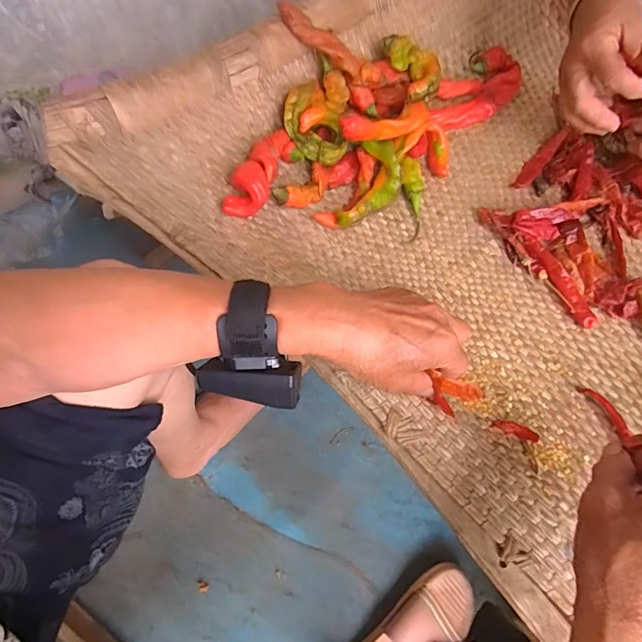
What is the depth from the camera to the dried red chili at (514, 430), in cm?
36.8
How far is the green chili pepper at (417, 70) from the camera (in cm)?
47.4
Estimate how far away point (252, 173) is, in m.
0.413
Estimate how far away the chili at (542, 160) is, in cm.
49.3
